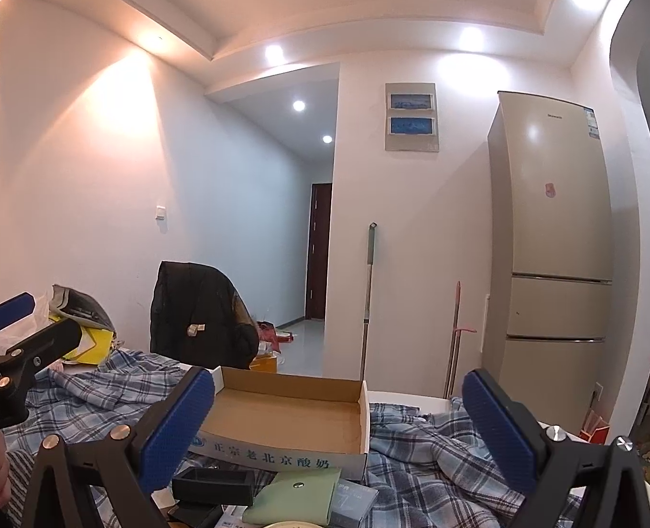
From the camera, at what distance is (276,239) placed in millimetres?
3681

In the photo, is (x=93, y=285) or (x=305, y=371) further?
(x=305, y=371)

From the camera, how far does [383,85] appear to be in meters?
1.654

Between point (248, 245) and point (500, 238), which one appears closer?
point (500, 238)

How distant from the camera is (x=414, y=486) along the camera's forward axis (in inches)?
8.76

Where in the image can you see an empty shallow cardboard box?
[285, 417]

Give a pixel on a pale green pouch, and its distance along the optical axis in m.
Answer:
(297, 496), 0.192 m

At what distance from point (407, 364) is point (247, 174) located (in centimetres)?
249.2

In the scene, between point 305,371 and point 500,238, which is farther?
point 305,371

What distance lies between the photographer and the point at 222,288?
1512mm

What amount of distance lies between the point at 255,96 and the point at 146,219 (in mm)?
1513

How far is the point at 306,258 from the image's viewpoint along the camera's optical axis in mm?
4610

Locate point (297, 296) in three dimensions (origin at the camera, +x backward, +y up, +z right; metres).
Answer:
(-4.351, -0.489, -0.418)

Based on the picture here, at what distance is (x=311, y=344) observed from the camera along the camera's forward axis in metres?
3.297

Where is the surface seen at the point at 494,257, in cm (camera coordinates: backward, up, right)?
(-133.5, 4.7, 87.0)

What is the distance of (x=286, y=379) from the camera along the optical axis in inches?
16.80

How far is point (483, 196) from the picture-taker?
4.738 feet

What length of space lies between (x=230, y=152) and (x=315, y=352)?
2238mm

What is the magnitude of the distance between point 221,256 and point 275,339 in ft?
3.167
